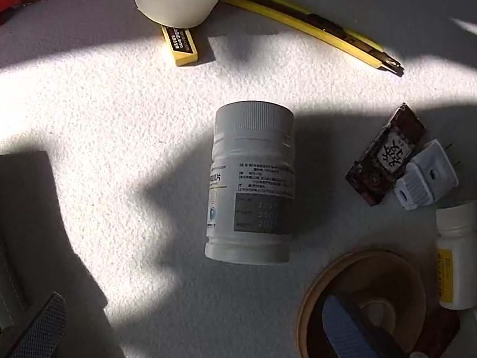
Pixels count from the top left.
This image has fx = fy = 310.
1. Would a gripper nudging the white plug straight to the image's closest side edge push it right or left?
Right
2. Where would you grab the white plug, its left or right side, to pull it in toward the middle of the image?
Left
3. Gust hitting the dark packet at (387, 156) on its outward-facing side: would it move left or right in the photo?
Left
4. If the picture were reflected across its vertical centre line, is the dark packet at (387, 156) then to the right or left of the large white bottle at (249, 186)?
Left
